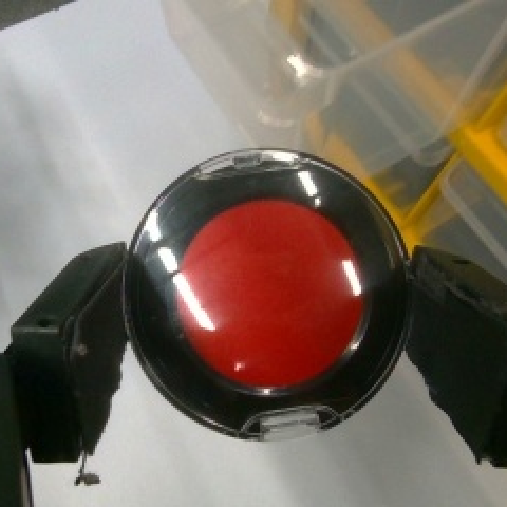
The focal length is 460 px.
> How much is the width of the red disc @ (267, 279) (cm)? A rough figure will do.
3 centimetres.
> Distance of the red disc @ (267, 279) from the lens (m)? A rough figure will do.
0.08 metres.
